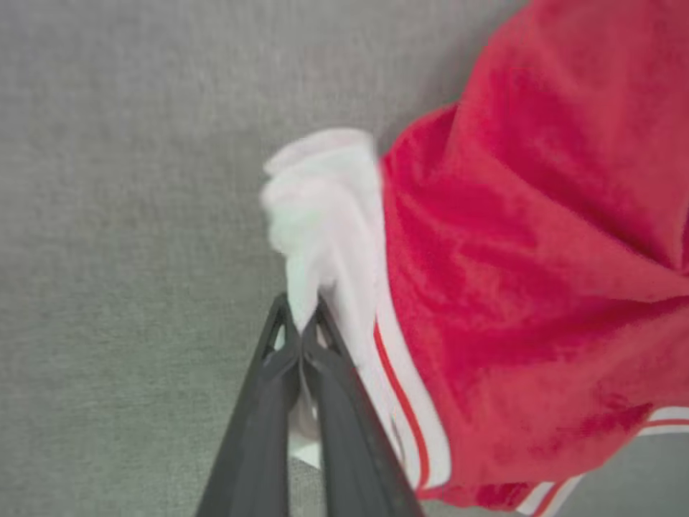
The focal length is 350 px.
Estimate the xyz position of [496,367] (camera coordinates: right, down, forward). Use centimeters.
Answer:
(6.2, 4.5, 15.3)

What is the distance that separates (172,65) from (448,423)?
0.199m

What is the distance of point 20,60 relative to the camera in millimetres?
135

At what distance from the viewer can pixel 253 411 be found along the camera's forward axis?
6.4 centimetres

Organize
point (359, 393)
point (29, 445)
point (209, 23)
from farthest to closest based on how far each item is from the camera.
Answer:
point (209, 23), point (29, 445), point (359, 393)

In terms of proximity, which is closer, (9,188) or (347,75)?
(9,188)

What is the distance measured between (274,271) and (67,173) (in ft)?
0.327

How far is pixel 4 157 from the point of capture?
0.428 feet

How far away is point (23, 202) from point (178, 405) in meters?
0.110

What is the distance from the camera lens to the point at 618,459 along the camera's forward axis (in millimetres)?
201

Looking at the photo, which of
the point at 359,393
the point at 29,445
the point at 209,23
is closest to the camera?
the point at 359,393

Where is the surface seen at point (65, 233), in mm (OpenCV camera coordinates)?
(-118, -11, 135)

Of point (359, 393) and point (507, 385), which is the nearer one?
point (359, 393)

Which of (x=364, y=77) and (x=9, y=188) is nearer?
(x=9, y=188)

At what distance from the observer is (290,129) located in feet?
0.535

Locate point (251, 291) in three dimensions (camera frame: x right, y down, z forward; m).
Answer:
(-0.041, 0.015, 0.153)

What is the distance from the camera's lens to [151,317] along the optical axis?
5.61 inches

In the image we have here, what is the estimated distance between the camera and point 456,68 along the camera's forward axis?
18.9 cm

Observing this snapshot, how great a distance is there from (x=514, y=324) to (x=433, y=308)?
3.5 cm

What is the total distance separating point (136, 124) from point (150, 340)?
96 mm

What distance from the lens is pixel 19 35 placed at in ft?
0.446

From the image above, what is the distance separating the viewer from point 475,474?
0.159 m

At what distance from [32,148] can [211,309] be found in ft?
0.343
